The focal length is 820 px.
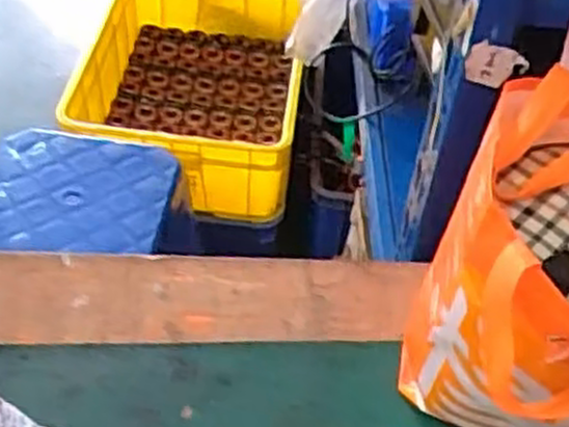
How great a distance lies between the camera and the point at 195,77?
1.799m

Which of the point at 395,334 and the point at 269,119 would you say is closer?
the point at 395,334

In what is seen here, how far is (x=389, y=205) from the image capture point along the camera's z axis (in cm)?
129.9

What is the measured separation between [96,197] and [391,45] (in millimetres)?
504

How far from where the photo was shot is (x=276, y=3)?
1.837 m

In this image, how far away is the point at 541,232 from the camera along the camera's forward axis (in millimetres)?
584

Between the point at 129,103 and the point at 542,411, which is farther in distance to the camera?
the point at 129,103

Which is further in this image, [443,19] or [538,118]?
[443,19]

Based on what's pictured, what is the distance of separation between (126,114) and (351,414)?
3.691ft

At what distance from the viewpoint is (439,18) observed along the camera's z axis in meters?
1.084

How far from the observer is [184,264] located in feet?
2.661

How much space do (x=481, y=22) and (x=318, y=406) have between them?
35.8 centimetres

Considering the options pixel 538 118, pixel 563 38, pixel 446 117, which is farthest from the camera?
pixel 446 117

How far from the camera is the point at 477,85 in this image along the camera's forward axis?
0.727 meters

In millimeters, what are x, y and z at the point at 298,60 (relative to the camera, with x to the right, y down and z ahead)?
(24, -260, 1408)

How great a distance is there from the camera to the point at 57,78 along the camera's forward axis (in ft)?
6.900

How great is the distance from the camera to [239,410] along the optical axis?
2.303ft

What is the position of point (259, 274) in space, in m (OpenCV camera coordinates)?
(-0.025, 0.061, 0.807)

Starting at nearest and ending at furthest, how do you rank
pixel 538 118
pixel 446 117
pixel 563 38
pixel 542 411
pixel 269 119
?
pixel 542 411, pixel 538 118, pixel 563 38, pixel 446 117, pixel 269 119

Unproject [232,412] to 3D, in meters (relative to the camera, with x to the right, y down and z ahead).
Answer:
(-0.045, 0.172, 0.700)

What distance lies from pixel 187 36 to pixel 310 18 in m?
0.474

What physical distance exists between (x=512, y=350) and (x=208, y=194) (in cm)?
101.2

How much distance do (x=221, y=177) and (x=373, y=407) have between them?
82.3 centimetres
